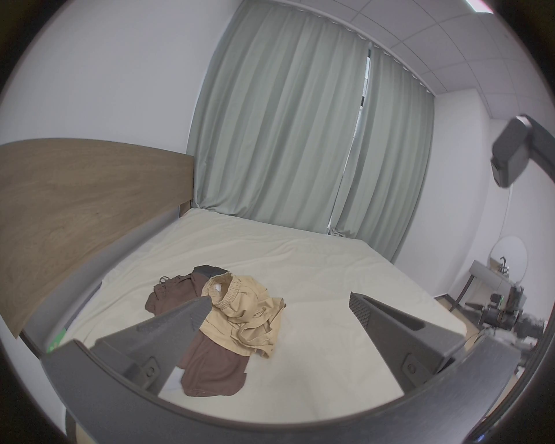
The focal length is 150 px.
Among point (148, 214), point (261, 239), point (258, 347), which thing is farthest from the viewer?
point (261, 239)

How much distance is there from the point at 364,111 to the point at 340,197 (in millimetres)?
995

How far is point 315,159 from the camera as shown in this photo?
1.37m

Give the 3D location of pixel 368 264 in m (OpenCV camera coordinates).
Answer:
(0.756, 0.351, 1.091)

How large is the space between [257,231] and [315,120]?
1.14m

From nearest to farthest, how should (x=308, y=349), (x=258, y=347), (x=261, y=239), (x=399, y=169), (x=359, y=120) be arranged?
(x=258, y=347) < (x=308, y=349) < (x=261, y=239) < (x=359, y=120) < (x=399, y=169)

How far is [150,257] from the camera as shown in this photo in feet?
1.76

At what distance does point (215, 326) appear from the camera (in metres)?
0.34

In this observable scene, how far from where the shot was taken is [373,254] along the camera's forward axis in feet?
4.44

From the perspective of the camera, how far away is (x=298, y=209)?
1.53m

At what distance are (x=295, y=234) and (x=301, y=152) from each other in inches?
30.02

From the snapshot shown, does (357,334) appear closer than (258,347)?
No

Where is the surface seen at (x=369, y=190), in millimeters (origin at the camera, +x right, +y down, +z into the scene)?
(1036, -353, 1507)

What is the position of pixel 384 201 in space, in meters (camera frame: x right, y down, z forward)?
(1.307, -0.260, 1.587)

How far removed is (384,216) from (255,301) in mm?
1909

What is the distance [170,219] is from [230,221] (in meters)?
0.49

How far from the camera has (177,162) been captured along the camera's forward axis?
2.959ft

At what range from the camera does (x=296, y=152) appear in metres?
1.32

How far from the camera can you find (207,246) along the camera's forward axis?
0.79 meters

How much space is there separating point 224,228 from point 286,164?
0.80 m

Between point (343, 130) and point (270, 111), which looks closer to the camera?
point (270, 111)

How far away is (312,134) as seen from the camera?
125.0cm

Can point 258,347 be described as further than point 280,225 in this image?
No
